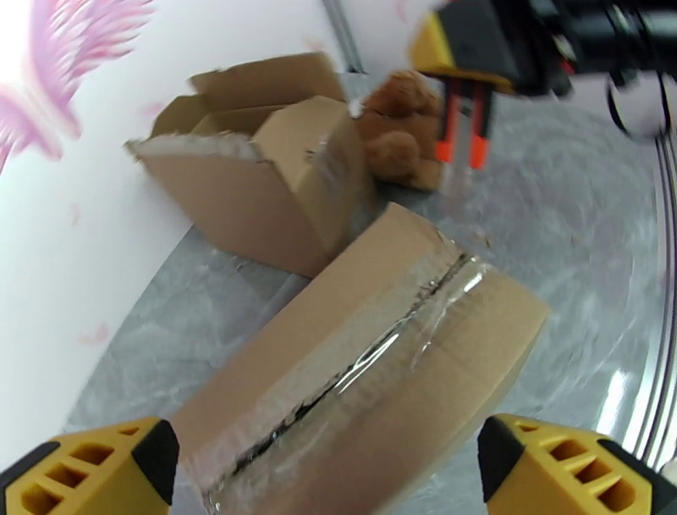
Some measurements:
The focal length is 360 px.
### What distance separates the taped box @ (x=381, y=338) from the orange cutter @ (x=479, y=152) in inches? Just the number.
4.8

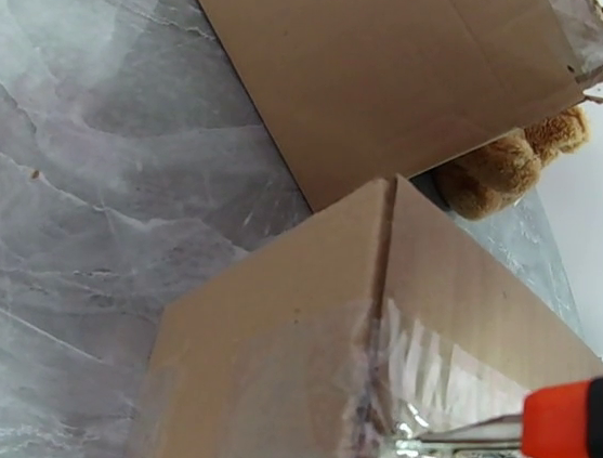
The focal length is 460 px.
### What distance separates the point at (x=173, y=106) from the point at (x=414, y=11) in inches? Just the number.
6.1

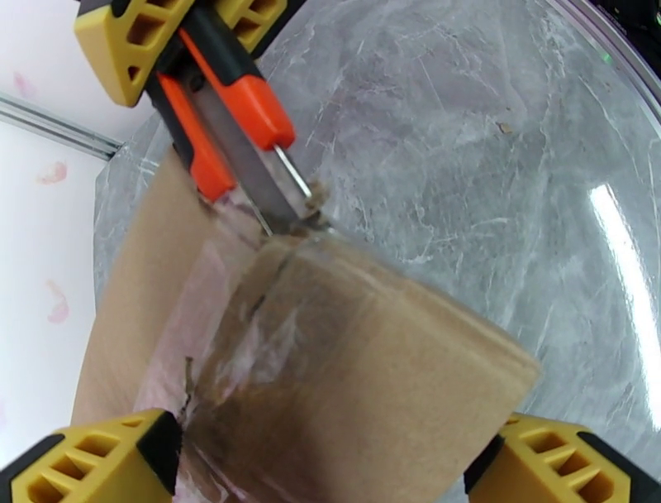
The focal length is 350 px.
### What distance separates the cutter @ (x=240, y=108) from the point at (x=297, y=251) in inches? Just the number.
1.5

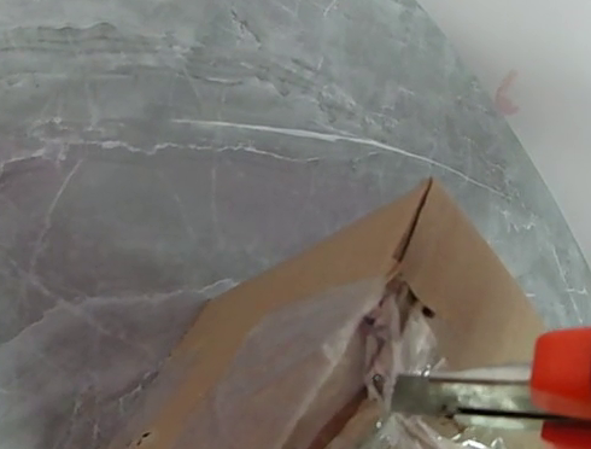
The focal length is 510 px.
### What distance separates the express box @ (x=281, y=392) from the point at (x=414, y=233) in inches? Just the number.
2.1

